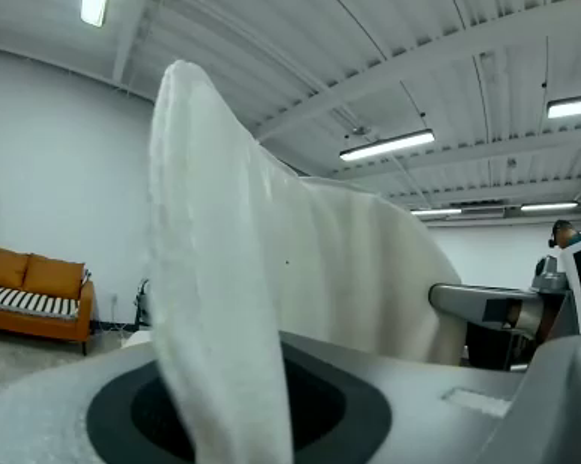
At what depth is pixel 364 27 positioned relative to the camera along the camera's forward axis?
153.9 centimetres

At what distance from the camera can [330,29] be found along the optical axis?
1.587 m

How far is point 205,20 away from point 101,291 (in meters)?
3.014

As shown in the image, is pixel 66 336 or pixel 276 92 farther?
pixel 276 92

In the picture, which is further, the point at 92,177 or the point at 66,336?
the point at 92,177

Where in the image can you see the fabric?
(225, 340)

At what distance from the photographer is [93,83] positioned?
1735 mm

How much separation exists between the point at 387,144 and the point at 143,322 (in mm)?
3278

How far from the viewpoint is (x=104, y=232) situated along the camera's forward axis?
196.5 cm

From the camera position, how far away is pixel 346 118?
9.469ft

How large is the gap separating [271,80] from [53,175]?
2687 millimetres

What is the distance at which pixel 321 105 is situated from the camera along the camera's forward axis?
7.804 ft

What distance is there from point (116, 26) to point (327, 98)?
235.6cm

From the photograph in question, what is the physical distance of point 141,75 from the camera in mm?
2007

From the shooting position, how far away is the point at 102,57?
160.4 centimetres

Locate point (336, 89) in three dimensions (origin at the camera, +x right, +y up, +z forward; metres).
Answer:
(0.557, 1.523, 2.250)

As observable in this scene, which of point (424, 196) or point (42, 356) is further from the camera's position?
point (424, 196)

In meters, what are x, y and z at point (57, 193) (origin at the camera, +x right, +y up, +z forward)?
(-2.425, 0.395, 1.569)
